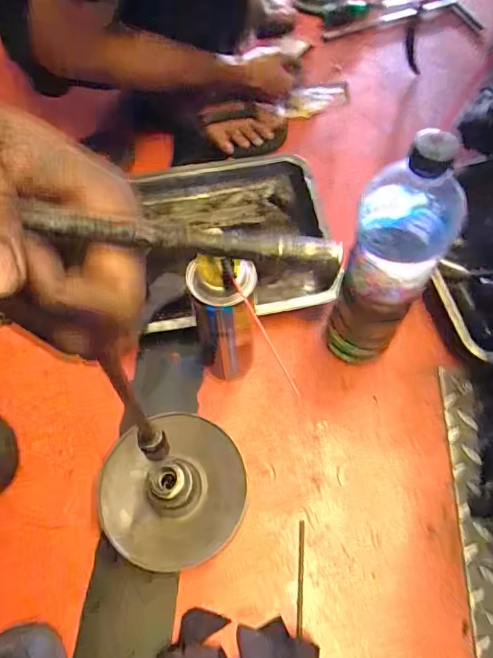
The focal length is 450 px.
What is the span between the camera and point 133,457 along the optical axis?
1.637 ft

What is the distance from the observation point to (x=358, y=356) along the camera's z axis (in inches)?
21.31

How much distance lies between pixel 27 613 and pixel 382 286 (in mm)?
474

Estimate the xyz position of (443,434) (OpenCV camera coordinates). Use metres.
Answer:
(0.235, 0.126, 0.533)

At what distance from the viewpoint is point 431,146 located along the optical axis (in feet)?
1.005

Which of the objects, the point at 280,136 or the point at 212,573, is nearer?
the point at 212,573

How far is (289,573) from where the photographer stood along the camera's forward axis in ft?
1.550

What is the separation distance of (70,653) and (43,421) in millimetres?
244

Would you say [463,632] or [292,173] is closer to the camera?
[463,632]

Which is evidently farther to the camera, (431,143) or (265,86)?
(265,86)

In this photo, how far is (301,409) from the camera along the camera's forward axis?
549 mm

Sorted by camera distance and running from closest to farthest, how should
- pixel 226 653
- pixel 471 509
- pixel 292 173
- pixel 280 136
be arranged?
pixel 226 653, pixel 471 509, pixel 292 173, pixel 280 136

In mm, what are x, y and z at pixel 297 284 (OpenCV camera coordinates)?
(70, -61, 618)

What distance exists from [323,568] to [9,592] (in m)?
0.328

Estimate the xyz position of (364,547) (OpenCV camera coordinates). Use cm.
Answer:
(12.7, 23.6, 48.4)

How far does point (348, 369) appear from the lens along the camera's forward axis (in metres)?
0.561

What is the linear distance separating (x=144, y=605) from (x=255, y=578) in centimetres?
11.9

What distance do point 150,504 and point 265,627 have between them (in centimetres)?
16.9

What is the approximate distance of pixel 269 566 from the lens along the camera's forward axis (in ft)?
1.560

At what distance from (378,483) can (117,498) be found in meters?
0.291

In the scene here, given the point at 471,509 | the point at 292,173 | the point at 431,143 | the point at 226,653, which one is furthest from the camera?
the point at 292,173

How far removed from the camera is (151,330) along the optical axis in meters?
0.563

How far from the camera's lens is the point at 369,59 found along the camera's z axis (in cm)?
85.7
